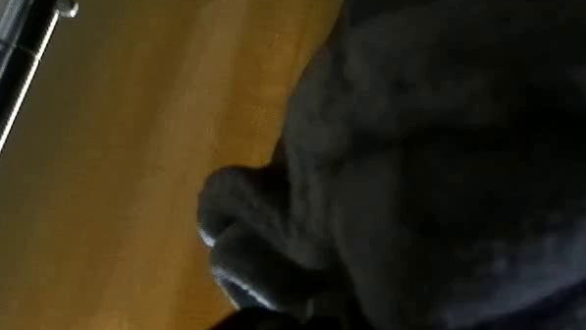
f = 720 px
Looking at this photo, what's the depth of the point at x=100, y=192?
Approx. 1135 millimetres

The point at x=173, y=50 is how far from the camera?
Approx. 1229 millimetres

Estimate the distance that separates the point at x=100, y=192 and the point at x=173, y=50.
Approx. 274 millimetres

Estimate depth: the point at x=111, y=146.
Approx. 1162 millimetres

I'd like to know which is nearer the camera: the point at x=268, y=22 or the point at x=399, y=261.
The point at x=399, y=261

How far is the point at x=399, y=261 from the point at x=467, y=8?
Approx. 31 millimetres

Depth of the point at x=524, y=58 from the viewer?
Approx. 79 millimetres

